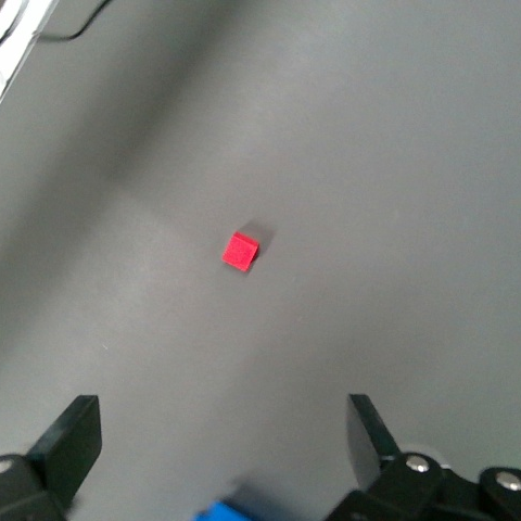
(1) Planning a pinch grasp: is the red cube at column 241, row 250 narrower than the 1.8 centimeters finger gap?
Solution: no
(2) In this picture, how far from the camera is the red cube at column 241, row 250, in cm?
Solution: About 56.4 centimeters from the camera.
